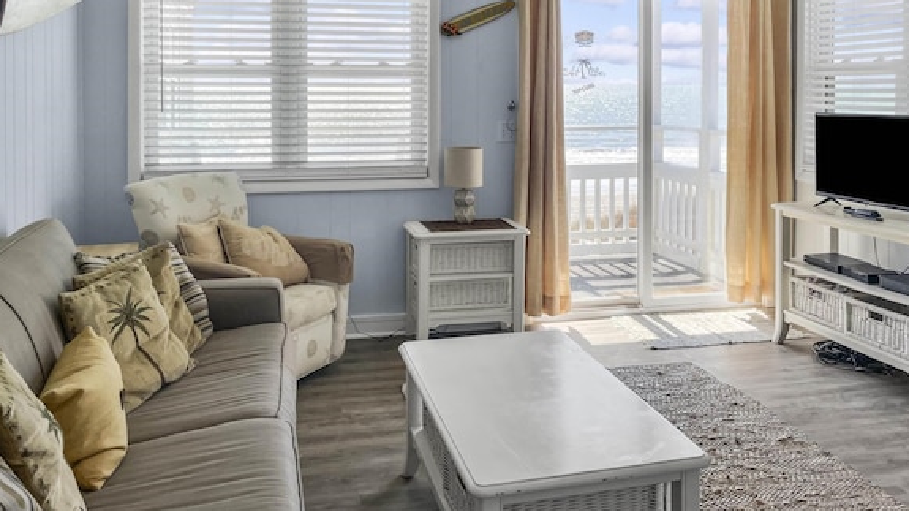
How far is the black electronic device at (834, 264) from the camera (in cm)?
449.2
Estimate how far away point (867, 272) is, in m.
4.156
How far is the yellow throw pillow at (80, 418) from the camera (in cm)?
210.0
